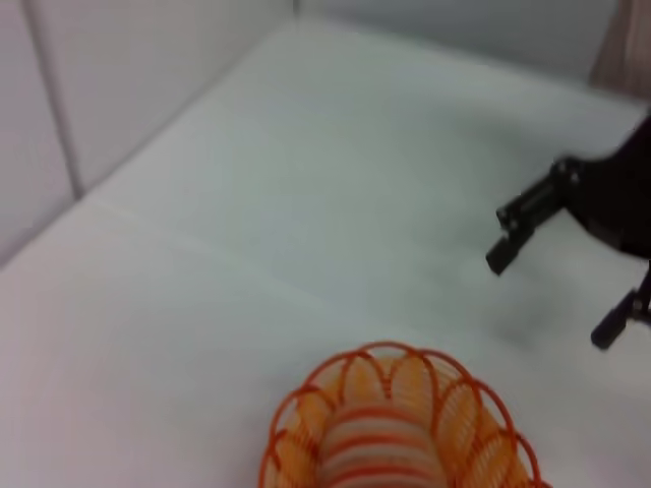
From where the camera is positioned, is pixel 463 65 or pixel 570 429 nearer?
pixel 570 429

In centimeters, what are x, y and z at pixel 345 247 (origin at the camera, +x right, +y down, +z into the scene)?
(2.0, 0.0, 45.8)

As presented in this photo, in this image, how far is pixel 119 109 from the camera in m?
0.48

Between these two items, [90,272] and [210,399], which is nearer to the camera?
[210,399]

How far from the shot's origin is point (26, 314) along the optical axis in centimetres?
39.1

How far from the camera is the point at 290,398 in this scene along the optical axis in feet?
1.16

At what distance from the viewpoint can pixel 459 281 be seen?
44.4 centimetres

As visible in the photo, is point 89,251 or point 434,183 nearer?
point 89,251

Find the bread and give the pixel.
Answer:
[381, 447]

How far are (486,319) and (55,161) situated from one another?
1.043 ft

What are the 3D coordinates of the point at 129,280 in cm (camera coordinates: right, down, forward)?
(-12.7, 2.2, 41.9)

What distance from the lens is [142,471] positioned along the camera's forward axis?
12.78 inches

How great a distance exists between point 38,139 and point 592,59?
619 millimetres

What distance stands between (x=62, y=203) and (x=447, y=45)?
47.5 centimetres

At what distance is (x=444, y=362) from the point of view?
37.6cm

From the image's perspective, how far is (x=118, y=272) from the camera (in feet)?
1.39

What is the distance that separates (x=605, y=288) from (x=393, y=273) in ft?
0.51

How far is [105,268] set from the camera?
424 mm
